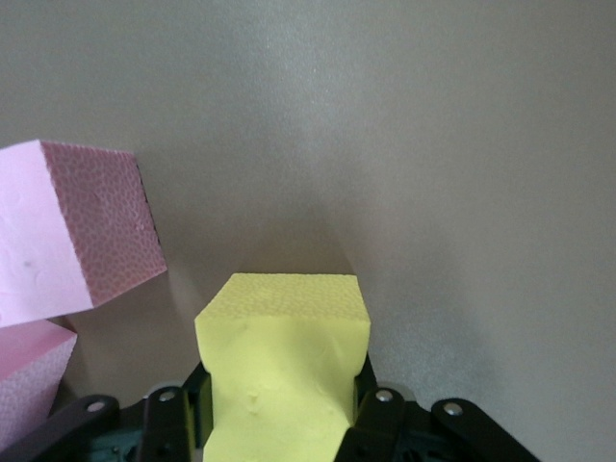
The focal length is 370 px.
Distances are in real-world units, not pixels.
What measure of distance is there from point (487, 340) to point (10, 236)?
0.206 metres

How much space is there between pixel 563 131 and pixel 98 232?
204 millimetres

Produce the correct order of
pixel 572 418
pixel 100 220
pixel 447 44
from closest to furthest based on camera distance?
pixel 100 220 < pixel 447 44 < pixel 572 418

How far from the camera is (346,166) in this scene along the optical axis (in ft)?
0.577

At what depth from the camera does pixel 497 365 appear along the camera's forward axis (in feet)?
0.612

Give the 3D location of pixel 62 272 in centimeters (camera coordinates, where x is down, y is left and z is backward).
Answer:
(1.3, 8.6, -12.8)

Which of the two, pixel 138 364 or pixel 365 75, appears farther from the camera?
pixel 138 364

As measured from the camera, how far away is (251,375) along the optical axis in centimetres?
12.5

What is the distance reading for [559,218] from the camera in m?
0.175

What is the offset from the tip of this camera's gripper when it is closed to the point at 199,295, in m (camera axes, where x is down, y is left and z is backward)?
(-0.031, 0.046, -0.024)

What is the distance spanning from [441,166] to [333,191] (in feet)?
0.169

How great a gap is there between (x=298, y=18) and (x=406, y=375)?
0.179 m

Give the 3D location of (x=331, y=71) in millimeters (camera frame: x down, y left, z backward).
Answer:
(-75, -9, -170)

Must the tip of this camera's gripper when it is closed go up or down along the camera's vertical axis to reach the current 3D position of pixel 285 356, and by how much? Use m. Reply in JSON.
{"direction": "up", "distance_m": 0.022}

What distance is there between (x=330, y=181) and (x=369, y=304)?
0.208 ft

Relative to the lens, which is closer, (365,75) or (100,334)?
(365,75)

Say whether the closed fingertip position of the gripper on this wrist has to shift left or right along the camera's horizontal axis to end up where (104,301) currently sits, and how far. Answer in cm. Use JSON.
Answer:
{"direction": "left", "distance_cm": 6.5}

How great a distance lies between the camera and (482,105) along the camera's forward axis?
169 mm

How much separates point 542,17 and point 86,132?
216 millimetres

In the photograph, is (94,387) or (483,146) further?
(94,387)

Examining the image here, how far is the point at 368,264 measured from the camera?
0.182 metres

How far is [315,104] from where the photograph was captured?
0.566 ft

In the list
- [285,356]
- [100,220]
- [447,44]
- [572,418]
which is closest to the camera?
[285,356]

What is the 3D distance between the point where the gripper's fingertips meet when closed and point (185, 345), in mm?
62

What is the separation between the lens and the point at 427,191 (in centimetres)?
17.6

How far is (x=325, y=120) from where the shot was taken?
17.3cm

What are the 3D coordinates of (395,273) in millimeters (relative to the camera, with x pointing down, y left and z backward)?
(19, -41, -182)
